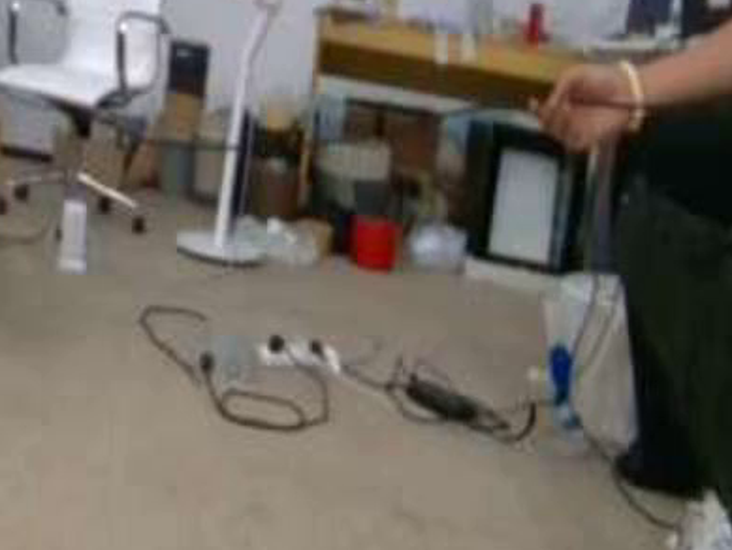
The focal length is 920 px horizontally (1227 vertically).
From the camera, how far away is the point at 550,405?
2.528m

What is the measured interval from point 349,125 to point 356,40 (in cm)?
48.5

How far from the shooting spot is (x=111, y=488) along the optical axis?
5.034ft

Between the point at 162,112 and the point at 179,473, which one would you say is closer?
the point at 179,473

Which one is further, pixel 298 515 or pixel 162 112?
pixel 162 112

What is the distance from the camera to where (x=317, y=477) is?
1.786 metres

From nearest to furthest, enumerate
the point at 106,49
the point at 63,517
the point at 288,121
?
the point at 63,517 → the point at 106,49 → the point at 288,121

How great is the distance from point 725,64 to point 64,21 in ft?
9.200

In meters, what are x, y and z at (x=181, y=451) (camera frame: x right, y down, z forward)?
(-0.353, 0.253, 1.736)

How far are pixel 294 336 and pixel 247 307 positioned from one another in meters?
0.216

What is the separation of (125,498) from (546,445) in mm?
1102

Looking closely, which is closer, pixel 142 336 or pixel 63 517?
pixel 63 517

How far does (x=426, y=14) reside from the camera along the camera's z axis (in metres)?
4.825

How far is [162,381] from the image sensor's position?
6.711 ft

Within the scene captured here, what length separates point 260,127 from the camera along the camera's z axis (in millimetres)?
4018

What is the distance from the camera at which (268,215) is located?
391.6 centimetres

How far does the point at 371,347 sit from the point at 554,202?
5.740 feet

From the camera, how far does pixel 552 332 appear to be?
238.7 centimetres

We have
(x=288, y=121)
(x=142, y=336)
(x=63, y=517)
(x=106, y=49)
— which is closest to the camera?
(x=63, y=517)

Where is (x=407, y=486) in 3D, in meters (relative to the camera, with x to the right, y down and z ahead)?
(0.073, 0.309, 1.857)

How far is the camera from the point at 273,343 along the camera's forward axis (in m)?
2.346

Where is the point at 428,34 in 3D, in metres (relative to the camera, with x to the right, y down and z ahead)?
(0.257, -0.791, 4.120)

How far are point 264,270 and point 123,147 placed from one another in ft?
4.241
